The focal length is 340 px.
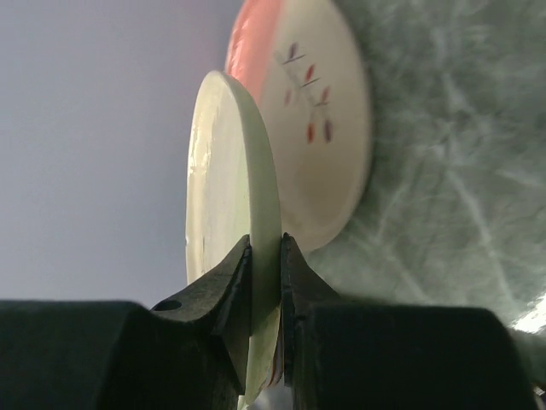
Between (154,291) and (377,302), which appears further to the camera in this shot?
(154,291)

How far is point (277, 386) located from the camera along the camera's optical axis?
415 millimetres

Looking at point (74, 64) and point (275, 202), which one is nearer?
point (275, 202)

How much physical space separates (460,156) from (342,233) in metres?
0.106

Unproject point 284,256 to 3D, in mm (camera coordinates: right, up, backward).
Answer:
(2, -18, -116)

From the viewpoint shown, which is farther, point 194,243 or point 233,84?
point 194,243

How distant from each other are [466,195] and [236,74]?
238 millimetres

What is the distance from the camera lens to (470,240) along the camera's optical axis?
16.0 centimetres

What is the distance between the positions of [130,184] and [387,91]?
29.7cm

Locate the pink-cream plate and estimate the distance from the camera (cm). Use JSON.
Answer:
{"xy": [316, 129], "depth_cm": 23.3}

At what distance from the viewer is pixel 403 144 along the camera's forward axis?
0.599 ft

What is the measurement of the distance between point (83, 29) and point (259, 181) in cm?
24.0

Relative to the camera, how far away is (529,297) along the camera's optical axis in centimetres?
14.2

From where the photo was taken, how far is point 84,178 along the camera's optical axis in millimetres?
343

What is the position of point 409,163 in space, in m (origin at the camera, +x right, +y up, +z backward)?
(0.071, 0.022, -0.182)

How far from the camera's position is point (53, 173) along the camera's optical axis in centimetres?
32.5

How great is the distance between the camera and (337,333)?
1.24 inches

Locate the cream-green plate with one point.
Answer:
(229, 213)

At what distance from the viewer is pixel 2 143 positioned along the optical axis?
0.288 metres
